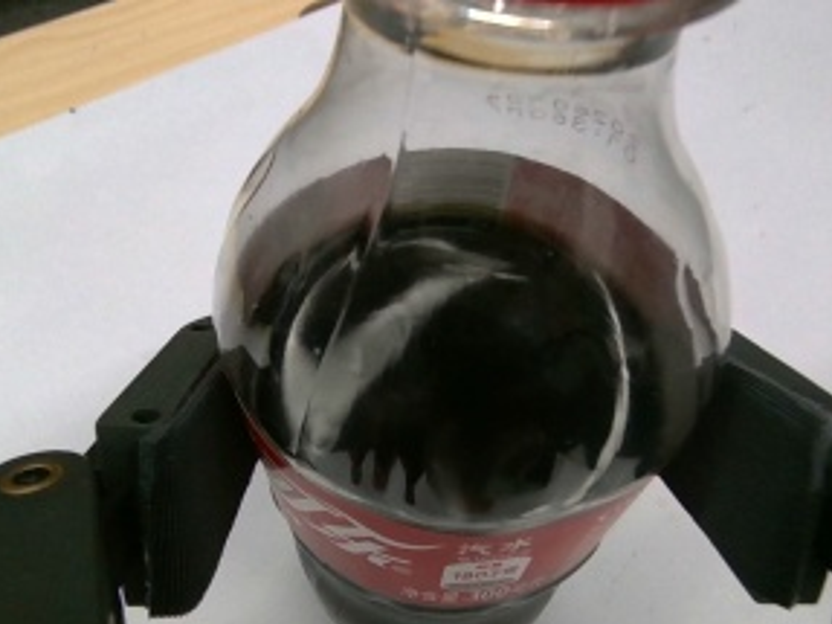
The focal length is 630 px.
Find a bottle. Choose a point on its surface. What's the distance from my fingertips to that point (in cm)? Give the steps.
Where the fingertips would meet: at (462, 359), depth ~ 11.2 cm
Bottle: at (471, 320), depth ~ 6.7 cm
Forward = object depth - fingertip depth = 6.7 - 11.2 = -4.5 cm
Right of the fingertips ~ -0.3 cm
Down from the fingertips ~ -0.5 cm
Straight-line distance = sqrt(forward**2 + right**2 + down**2) = sqrt((-4.5)**2 + (-0.3)**2 + (-0.5)**2) = 4.5 cm
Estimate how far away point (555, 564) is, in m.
0.09
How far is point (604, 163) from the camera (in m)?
0.06
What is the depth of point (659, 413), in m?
0.08
